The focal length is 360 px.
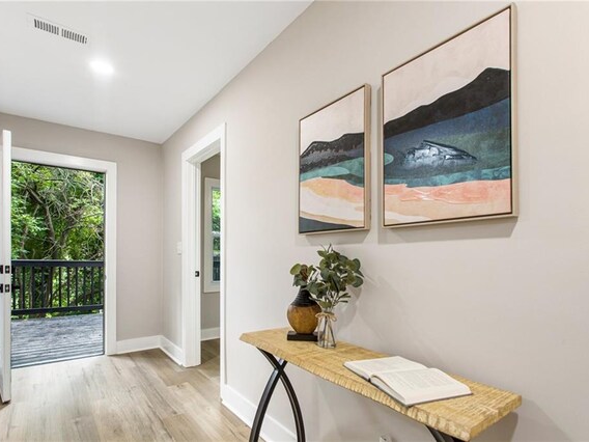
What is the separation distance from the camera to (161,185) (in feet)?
14.3

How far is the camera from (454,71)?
125 cm

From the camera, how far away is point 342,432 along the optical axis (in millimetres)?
1677

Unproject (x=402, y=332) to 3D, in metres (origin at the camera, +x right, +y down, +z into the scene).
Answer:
(0.43, 0.44, 1.42)

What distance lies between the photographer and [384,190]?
1481 mm

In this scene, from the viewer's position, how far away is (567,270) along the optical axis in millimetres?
996

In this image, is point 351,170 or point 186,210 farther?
point 186,210

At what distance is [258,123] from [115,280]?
2.70 m

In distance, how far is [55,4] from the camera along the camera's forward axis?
1933mm

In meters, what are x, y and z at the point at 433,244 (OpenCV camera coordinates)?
(0.51, 0.09, 1.33)

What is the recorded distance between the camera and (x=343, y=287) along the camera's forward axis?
153cm

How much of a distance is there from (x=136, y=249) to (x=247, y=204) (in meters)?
2.27

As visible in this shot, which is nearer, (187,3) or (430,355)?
(430,355)

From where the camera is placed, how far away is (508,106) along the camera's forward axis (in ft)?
3.63

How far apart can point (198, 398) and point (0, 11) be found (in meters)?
2.85

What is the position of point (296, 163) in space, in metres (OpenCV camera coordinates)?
(0.01, -0.33, 2.08)

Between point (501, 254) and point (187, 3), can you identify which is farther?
point (187, 3)

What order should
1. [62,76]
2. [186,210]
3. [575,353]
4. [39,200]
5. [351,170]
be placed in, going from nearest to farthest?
[575,353] → [351,170] → [62,76] → [186,210] → [39,200]

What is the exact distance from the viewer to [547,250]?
104 centimetres

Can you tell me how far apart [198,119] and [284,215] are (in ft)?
5.82

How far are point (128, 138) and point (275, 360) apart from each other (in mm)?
3508

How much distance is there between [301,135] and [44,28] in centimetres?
169

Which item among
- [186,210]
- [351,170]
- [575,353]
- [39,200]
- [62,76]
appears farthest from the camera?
[39,200]
